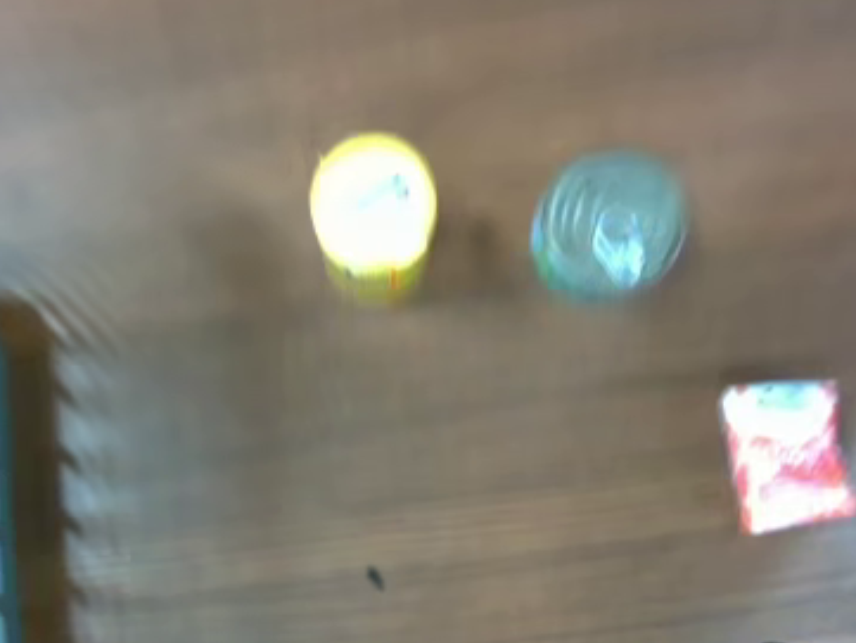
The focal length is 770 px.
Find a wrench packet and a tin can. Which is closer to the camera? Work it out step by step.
Wrench packet: at (793, 485), depth ≈ 38.6 cm
Tin can: at (371, 186), depth ≈ 34.5 cm
Compare the depths: 34.5 < 38.6
Closer: tin can
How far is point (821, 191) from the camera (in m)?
0.430
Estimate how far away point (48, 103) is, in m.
0.456
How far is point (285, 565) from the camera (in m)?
0.425
